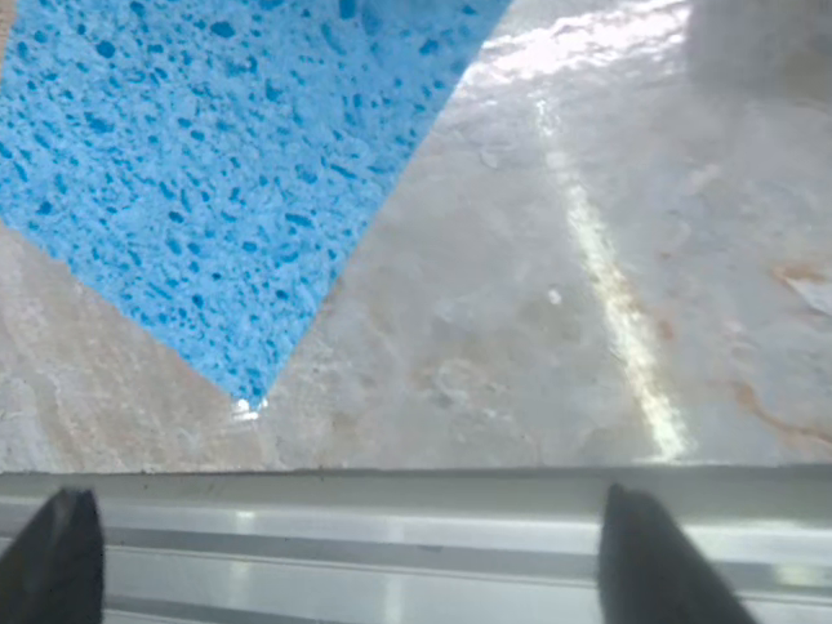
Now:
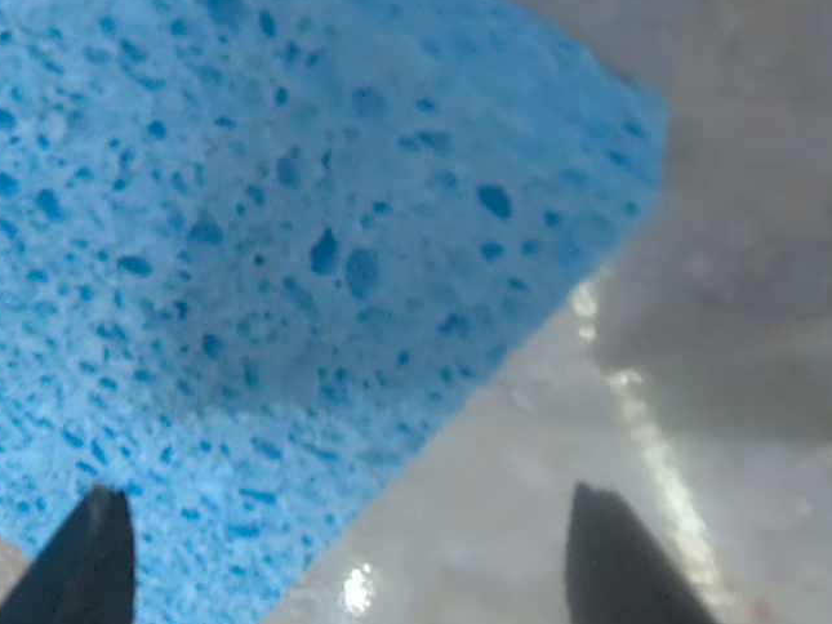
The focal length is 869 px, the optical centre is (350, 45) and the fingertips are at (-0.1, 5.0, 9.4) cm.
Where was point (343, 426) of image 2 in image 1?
[358, 144]
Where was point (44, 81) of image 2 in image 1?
out of view
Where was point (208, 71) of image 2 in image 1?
out of view
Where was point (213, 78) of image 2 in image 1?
out of view
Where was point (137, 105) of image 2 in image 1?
out of view
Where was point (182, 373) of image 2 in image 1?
[250, 117]
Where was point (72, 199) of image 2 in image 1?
out of view
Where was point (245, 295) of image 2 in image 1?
[295, 44]
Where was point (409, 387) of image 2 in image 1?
[402, 103]
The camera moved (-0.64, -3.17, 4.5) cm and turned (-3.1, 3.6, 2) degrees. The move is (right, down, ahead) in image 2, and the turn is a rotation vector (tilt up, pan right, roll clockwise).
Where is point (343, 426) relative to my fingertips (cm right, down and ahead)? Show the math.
Match in image 1: (358, 144)
Lens distortion: small
Without the rotation = (358, 144) rotated by (3.1, -3.6, -2) degrees = (306, 97)
Parallax in y = 97 − 426 = -329 px
Pixels from centre = 97 − 45 = 52 px
Depth = (focal length × move down − pixels from centre × move ahead) / parallax = (869 × (-3.17) − 52 × 4.5) / (-329) = (-2754.73 − 234) / (-329) = -2988.73 / (-329) = 9.1 cm
Right of the camera ≈ -0.1 cm
Down from the camera ≈ 3.7 cm
From the fingertips = (right, down, depth) − fingertips = (-0.1, 3.7, 9.1) − (-0.1, 5.0, 9.4) = (0.0, -1.3, -0.3) cm
Between the fingers? maybe
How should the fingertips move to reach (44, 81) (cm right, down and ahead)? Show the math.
Match in image 1: out of view, so can't triangulate
Depth ≈ 8.6 cm
Right of the camera = (x − centre x) × depth / focal length = (44 − 350) × 8.6 / 869 = -3.0 cm
Down from the camera = (y − centre y) × depth / focal length = (81 − 45) × 8.6 / 869 = 0.4 cm
From the fingertips = (right, down, depth) − fingertips = (-3.0, 0.4, 8.6) − (-0.1, 5.0, 9.4) = (-2.9, -4.6, -0.8) cm
Between the fingers? no
